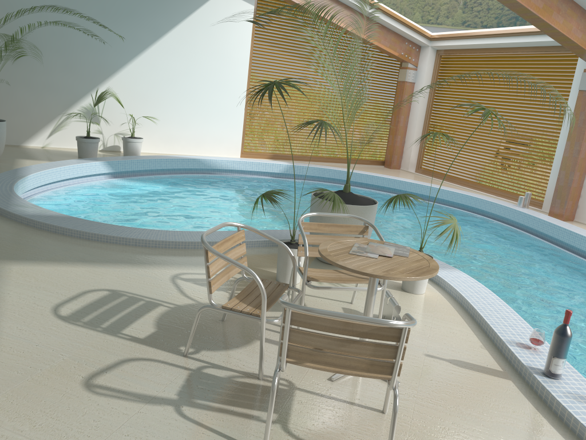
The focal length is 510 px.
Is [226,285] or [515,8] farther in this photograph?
[515,8]

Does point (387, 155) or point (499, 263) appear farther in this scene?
point (387, 155)

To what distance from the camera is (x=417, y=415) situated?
2.71 m

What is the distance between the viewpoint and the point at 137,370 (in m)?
2.80

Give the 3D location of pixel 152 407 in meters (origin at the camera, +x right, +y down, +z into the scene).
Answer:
(-0.69, 0.92, 2.51)

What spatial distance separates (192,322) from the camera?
344 centimetres

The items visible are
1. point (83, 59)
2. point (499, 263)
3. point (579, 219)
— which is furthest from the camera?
point (83, 59)

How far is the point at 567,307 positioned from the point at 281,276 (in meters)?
3.18

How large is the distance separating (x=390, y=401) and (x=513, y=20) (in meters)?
16.4

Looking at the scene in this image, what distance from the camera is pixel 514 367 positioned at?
3.34 meters

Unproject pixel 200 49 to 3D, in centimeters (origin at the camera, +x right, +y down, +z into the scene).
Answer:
(-193, -353, 1054)

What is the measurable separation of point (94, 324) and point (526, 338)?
2.98 metres

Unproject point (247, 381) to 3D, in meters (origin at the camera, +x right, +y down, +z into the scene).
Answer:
(-0.25, 0.90, 2.82)

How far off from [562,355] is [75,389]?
2773 millimetres

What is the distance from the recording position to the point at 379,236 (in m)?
3.69

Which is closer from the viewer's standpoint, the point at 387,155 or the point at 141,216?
the point at 141,216

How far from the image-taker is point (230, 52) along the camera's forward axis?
1083 centimetres

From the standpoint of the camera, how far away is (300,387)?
112 inches

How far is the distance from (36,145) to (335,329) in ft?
30.5

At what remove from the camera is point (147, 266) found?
4346 millimetres

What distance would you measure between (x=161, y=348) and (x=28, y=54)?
8319 millimetres

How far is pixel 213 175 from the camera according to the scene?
34.7 ft

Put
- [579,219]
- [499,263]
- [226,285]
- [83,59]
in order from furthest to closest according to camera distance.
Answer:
[83,59], [579,219], [499,263], [226,285]
